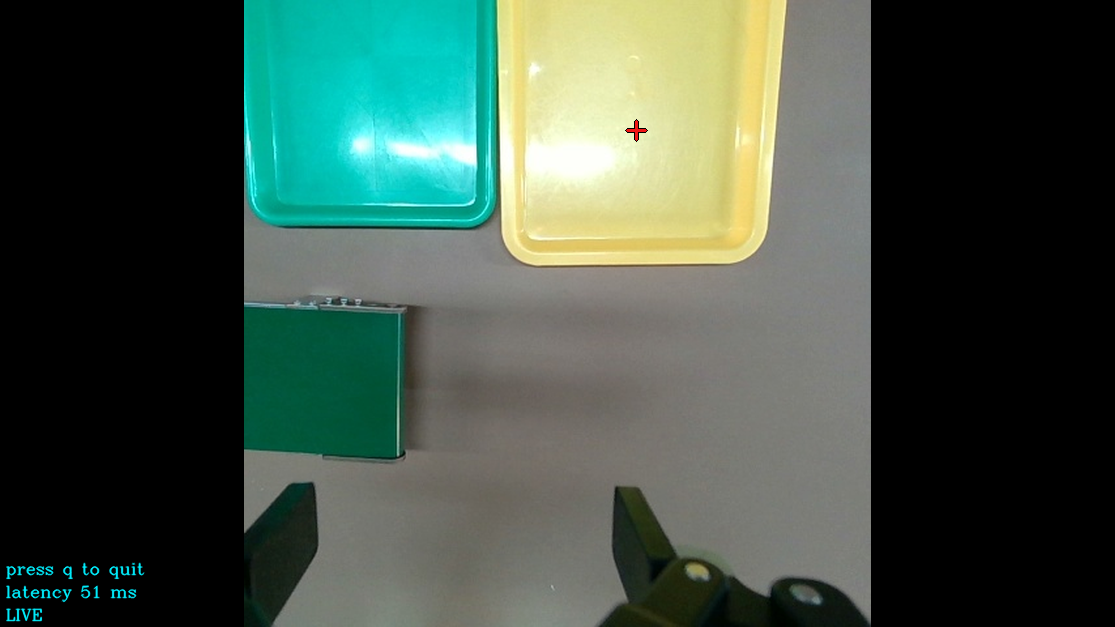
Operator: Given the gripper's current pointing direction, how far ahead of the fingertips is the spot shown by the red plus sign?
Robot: 0.371 m.
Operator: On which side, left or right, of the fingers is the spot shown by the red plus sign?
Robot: Right.
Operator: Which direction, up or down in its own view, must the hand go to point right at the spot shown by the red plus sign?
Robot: Up.
